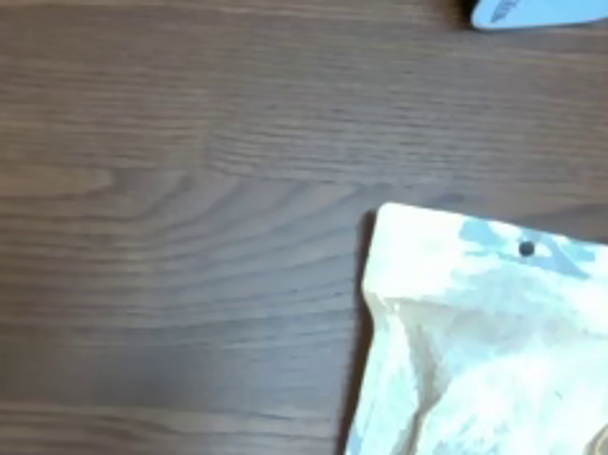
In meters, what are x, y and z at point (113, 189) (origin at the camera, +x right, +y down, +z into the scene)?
(-0.100, -0.020, 0.428)

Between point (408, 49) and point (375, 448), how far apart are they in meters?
0.214

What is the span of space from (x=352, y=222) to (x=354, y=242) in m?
0.011

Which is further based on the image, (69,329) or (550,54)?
(550,54)

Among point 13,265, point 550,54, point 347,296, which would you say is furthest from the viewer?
point 550,54

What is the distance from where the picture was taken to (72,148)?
0.427m

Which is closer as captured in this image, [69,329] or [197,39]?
[69,329]

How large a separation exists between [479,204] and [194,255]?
15.6 centimetres

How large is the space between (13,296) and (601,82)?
338 mm

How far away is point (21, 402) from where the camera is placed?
0.403 m

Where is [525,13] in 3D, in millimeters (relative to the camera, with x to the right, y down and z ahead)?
(113, -110, 461)

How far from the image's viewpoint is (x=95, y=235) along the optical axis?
42.2 centimetres

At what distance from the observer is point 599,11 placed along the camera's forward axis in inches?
18.58

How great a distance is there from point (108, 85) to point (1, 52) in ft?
0.190

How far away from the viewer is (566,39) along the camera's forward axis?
19.06 inches

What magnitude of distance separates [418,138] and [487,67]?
0.182 feet

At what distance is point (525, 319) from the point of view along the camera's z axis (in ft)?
1.414

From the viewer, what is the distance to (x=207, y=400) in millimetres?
420

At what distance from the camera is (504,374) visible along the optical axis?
420mm

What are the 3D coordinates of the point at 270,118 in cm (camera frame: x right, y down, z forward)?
(-1.9, -5.7, 44.8)

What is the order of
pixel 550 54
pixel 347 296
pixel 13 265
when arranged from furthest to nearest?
pixel 550 54
pixel 347 296
pixel 13 265

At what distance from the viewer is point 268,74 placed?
0.451m

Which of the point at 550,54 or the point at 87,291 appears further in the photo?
the point at 550,54
